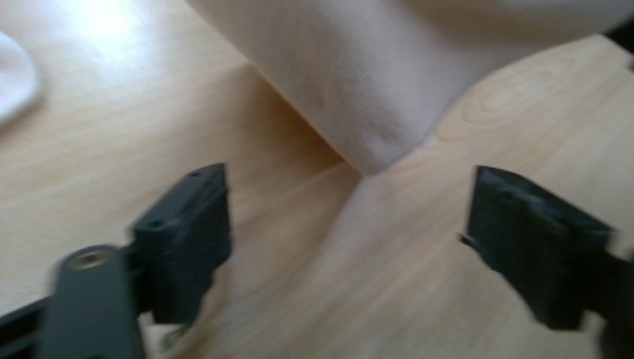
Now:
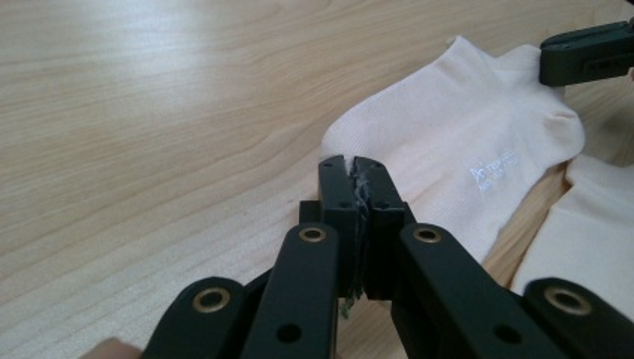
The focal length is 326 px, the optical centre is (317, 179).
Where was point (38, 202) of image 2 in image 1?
out of view
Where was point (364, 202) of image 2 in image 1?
on the gripper
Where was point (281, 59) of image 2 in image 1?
out of view
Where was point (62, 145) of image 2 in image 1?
out of view
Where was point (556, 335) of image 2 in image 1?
on the gripper
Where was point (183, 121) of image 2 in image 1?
out of view
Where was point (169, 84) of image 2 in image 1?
out of view
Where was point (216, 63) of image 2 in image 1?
out of view
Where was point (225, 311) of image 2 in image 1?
on the gripper
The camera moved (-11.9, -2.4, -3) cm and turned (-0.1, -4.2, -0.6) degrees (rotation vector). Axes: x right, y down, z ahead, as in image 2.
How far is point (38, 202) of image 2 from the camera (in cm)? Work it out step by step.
Same point in image 1: out of view, so can't triangulate
Depth ≈ 11.5 cm
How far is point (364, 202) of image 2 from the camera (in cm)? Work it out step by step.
Same point in image 1: it moves with the camera, so can't triangulate
Depth ≈ 9.0 cm
